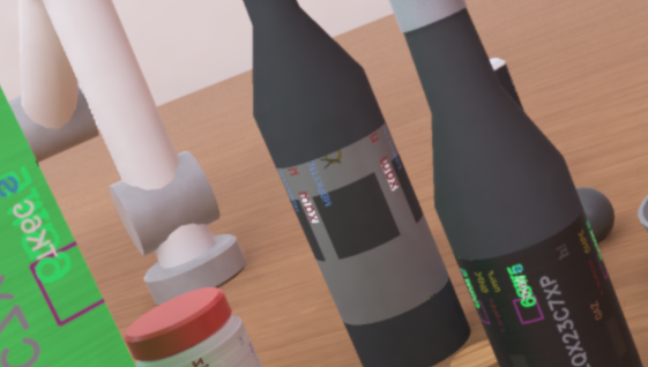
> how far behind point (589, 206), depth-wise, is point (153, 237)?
My estimate is 0.333 metres.
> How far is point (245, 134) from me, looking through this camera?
I'd say 2.228 metres.
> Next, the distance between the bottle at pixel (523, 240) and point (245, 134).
~1.836 metres
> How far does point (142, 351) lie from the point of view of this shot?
Its depth is about 0.518 metres.
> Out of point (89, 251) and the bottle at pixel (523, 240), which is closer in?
The bottle at pixel (523, 240), by the look of it.
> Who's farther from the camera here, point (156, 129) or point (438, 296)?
The farther one is point (156, 129).
